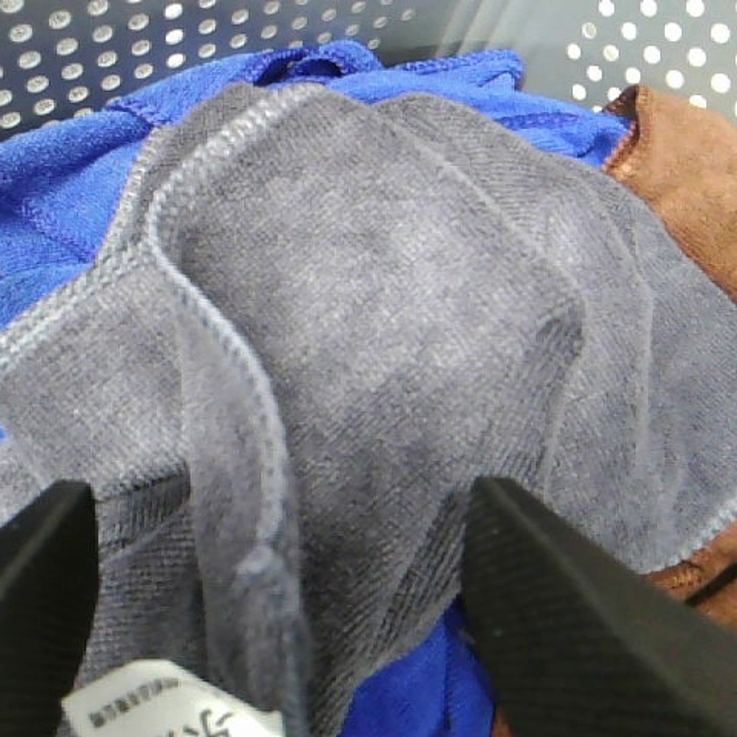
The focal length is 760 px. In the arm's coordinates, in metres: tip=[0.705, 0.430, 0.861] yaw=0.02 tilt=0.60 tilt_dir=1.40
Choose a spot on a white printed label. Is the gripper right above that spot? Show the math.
White printed label: at (161, 708)
Where the gripper would land: (279, 533)
Error right in the image ≈ -0.017 m
Error up in the image ≈ -0.024 m
Image right, in the arm's axes = (cos(yaw), sin(yaw)) = (cos(0.02), sin(0.02)) = (1.000, 0.020)
Image up, in the arm's axes = (-sin(yaw), cos(yaw)) = (-0.020, 1.000)
Move = error right × image right + error up × image up = -0.017 × (1.000, 0.020) + (-0.024) × (-0.020, 1.000) = (-0.017, -0.024) m
New position = tip + move = (0.705, 0.430) + (-0.017, -0.024) = (0.688, 0.406) m
Length of the move = √((-0.017)² + (-0.024)²) = 0.029 m
Lined up (within 0.02 m)? 0.029 ≥ 0.02, so no
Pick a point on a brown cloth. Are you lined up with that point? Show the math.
Brown cloth: at (697, 185)
Where the gripper would land: (279, 533)
Error right in the image ≈ 0.125 m
Error up in the image ≈ 0.094 m
Image right, in the arm's axes = (cos(yaw), sin(yaw)) = (cos(0.02), sin(0.02)) = (1.000, 0.020)
Image up, in the arm's axes = (-sin(yaw), cos(yaw)) = (-0.020, 1.000)
Move = error right × image right + error up × image up = 0.125 × (1.000, 0.020) + 0.094 × (-0.020, 1.000) = (0.123, 0.097) m
New position = tip + move = (0.705, 0.430) + (0.123, 0.097) = (0.828, 0.527) m
Length of the move = √(0.123² + 0.097²) = 0.157 m
Lined up (within 0.02 m)? 0.157 ≥ 0.02, so no
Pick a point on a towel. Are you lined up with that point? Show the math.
Towel: at (406, 307)
Where the gripper would land: (279, 533)
Error right in the image ≈ 0.027 m
Error up in the image ≈ 0.042 m
Image right, in the arm's axes = (cos(yaw), sin(yaw)) = (cos(0.02), sin(0.02)) = (1.000, 0.020)
Image up, in the arm's axes = (-sin(yaw), cos(yaw)) = (-0.020, 1.000)
Move = error right × image right + error up × image up = 0.027 × (1.000, 0.020) + 0.042 × (-0.020, 1.000) = (0.026, 0.043) m
New position = tip + move = (0.705, 0.430) + (0.026, 0.043) = (0.731, 0.473) m
Length of the move = √(0.026² + 0.043²) = 0.050 m
Lined up (within 0.02 m)? 0.050 ≥ 0.02, so no
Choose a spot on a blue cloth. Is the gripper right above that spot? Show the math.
Blue cloth: at (23, 185)
Where the gripper would land: (279, 533)
Error right in the image ≈ -0.061 m
Error up in the image ≈ 0.092 m
Image right, in the arm's axes = (cos(yaw), sin(yaw)) = (cos(0.02), sin(0.02)) = (1.000, 0.020)
Image up, in the arm's axes = (-sin(yaw), cos(yaw)) = (-0.020, 1.000)
Move = error right × image right + error up × image up = -0.061 × (1.000, 0.020) + 0.092 × (-0.020, 1.000) = (-0.063, 0.091) m
New position = tip + move = (0.705, 0.430) + (-0.063, 0.091) = (0.642, 0.521) m
Length of the move = √((-0.063)² + 0.091²) = 0.111 m
Lined up (within 0.02 m)? 0.111 ≥ 0.02, so no
